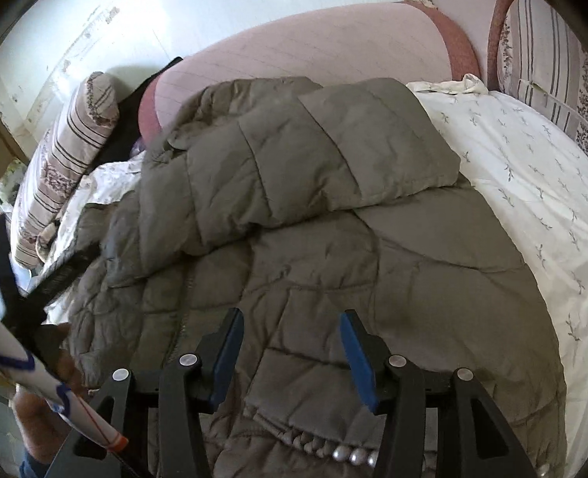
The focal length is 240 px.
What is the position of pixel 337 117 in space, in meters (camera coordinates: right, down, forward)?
(0.042, -0.118, 0.209)

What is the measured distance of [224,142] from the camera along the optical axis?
0.781 ft

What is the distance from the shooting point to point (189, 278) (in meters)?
0.198

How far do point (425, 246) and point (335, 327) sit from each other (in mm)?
79

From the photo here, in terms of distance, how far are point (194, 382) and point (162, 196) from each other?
219mm

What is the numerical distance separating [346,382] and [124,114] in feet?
2.526

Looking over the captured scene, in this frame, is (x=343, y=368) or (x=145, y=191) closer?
(x=343, y=368)

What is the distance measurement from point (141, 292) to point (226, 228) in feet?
0.390

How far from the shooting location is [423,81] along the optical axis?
0.343 metres

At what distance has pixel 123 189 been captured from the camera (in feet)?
1.461

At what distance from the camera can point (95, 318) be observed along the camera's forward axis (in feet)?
0.651

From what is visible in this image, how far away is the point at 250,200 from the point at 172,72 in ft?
1.610

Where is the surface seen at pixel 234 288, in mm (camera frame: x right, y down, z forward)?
(-45, 37, 175)

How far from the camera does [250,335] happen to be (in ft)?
0.479

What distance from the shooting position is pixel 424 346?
107 millimetres

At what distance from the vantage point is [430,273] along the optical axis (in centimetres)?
13.0

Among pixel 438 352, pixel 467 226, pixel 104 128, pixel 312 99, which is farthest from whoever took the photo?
pixel 104 128

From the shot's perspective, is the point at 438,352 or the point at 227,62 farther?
the point at 227,62

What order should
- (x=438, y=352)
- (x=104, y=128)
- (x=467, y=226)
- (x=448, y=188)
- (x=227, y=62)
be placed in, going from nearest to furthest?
(x=438, y=352) → (x=467, y=226) → (x=448, y=188) → (x=227, y=62) → (x=104, y=128)

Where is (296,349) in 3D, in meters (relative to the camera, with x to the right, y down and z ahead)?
(0.002, 0.065, 0.131)

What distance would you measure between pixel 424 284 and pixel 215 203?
17.2cm

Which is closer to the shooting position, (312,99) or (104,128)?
(312,99)

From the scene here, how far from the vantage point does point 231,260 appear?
0.634ft
